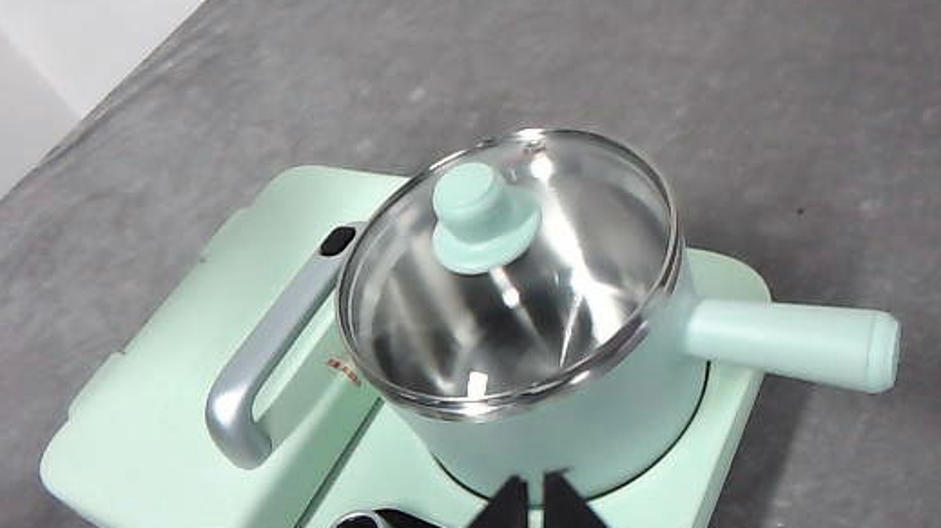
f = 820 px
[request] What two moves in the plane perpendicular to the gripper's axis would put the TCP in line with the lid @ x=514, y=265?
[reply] 8 millimetres left and 36 millimetres down
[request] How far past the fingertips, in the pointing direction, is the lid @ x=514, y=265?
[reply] around 220 millimetres
